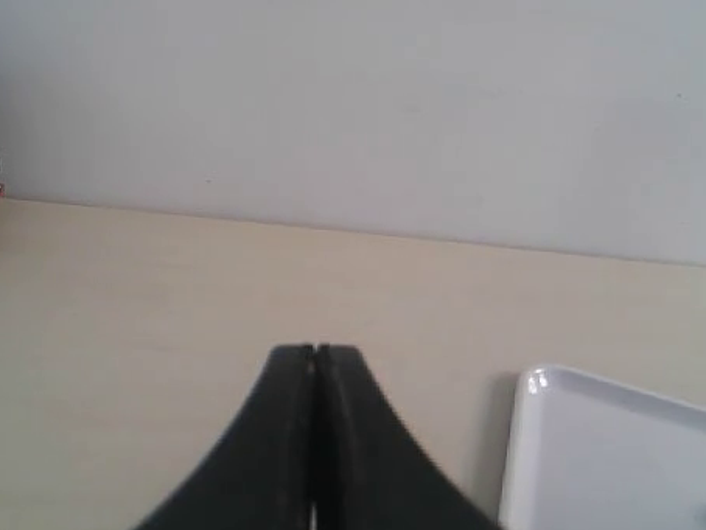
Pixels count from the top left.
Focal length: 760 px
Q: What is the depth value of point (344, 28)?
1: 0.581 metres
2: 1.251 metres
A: 1
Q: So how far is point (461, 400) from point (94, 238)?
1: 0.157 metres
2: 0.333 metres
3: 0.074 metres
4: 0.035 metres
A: 2
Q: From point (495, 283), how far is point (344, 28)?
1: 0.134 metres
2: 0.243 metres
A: 2
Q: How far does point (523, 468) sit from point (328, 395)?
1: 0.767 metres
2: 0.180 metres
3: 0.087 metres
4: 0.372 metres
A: 4
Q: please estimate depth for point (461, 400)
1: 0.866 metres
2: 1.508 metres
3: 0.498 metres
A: 3
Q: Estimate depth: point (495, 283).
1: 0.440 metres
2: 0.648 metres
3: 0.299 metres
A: 2
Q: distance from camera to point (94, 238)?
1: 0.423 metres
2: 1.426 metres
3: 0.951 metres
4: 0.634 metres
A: 4
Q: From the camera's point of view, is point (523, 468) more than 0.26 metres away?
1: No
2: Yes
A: 2
